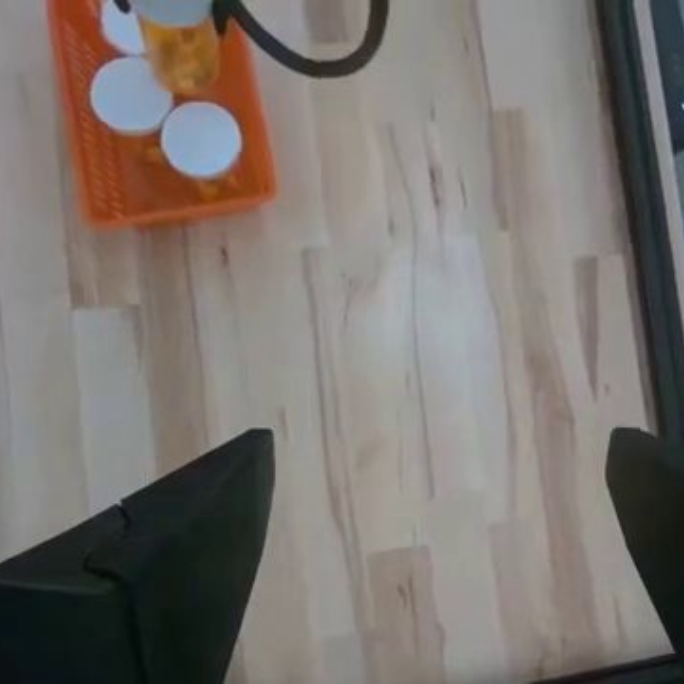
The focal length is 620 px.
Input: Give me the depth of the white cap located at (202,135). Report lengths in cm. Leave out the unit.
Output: 35.6
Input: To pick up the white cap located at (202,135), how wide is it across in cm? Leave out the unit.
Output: 4.5
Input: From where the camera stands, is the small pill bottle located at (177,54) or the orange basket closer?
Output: small pill bottle
